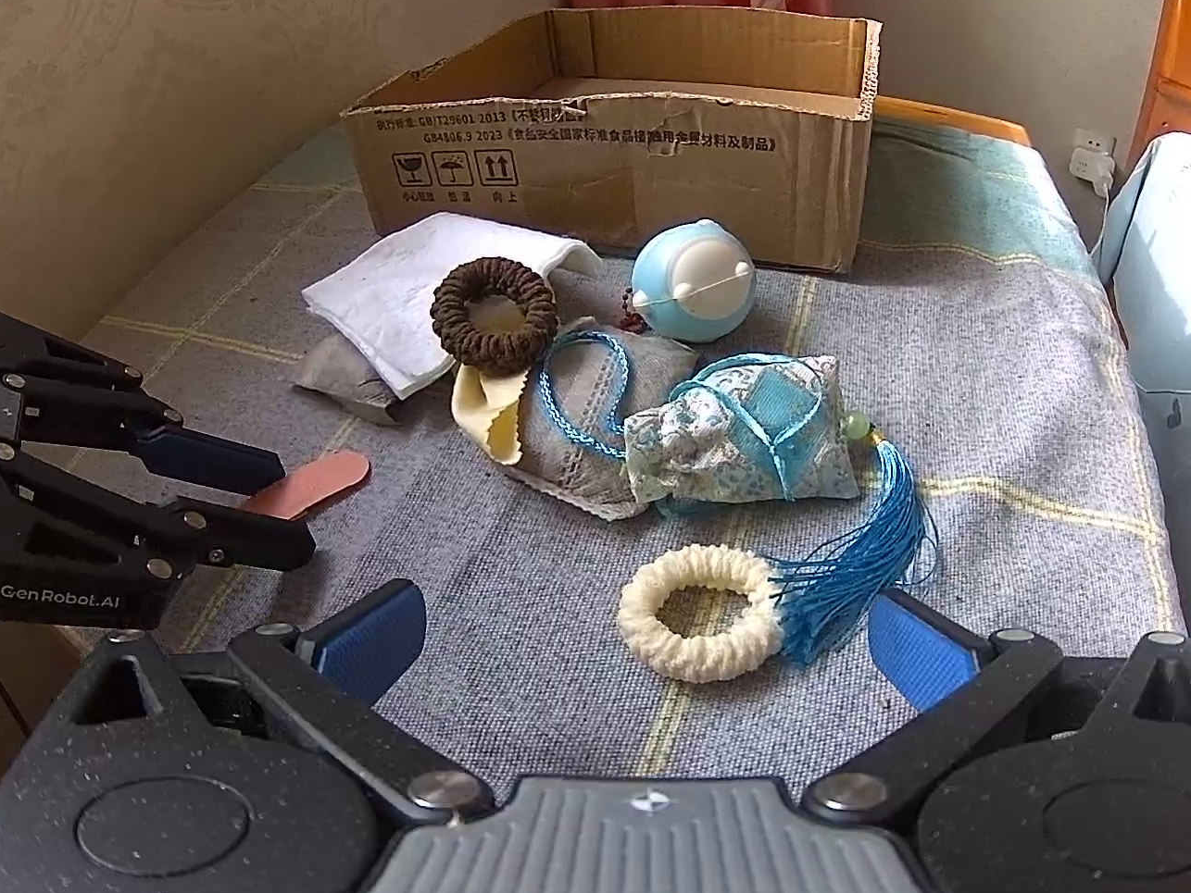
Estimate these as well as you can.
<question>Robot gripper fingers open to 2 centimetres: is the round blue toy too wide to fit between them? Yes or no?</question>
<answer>yes</answer>
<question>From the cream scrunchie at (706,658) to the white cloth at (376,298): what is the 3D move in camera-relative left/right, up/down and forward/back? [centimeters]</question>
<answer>12.4 centimetres left / 11.0 centimetres up / 9.4 centimetres forward</answer>
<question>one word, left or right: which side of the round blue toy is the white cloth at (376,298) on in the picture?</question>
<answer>left</answer>
